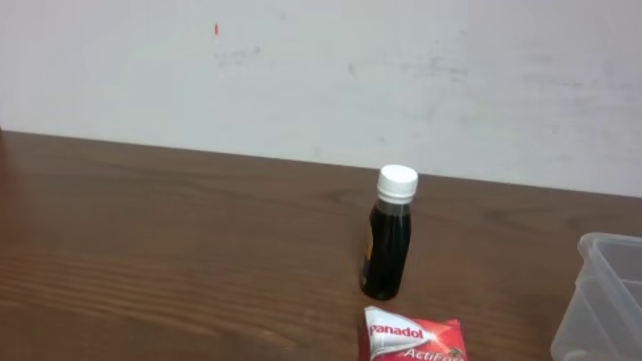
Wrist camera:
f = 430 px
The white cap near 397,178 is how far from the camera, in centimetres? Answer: About 31.8 centimetres.
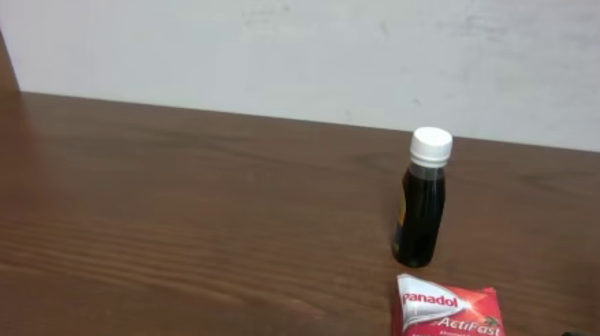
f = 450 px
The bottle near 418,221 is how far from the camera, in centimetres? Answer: About 34.5 centimetres.
